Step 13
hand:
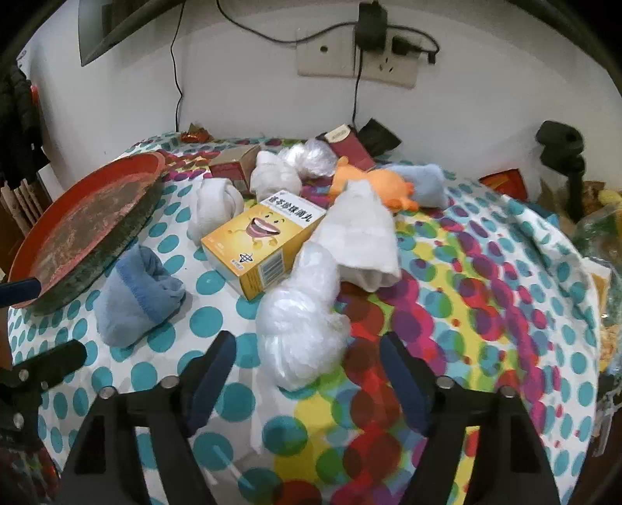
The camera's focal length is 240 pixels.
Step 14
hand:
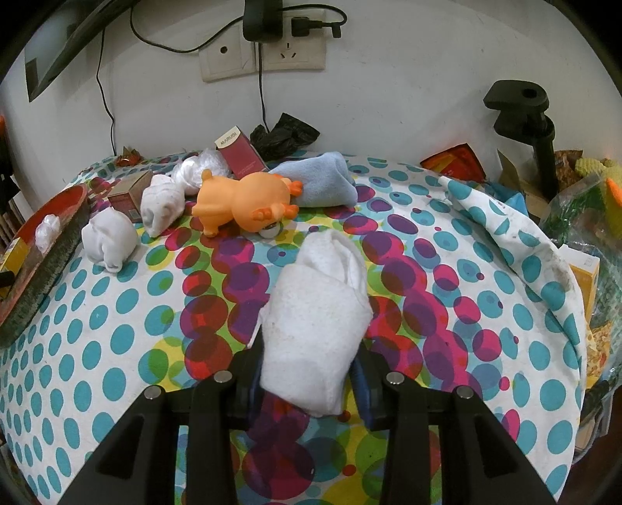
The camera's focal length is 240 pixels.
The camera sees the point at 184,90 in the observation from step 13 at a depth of 33 centimeters.
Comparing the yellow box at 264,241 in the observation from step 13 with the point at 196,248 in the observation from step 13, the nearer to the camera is the yellow box at 264,241 in the observation from step 13.
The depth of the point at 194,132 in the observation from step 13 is 39 centimeters.
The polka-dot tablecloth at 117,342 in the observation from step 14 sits 13 centimeters from the camera.
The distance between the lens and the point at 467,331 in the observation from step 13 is 14 centimeters.
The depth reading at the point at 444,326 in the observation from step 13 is 15 centimeters.
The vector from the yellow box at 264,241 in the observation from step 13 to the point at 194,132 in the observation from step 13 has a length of 40 centimeters.
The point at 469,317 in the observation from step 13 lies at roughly 15 centimeters from the camera.
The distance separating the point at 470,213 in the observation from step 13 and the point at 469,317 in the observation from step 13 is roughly 15 centimeters.
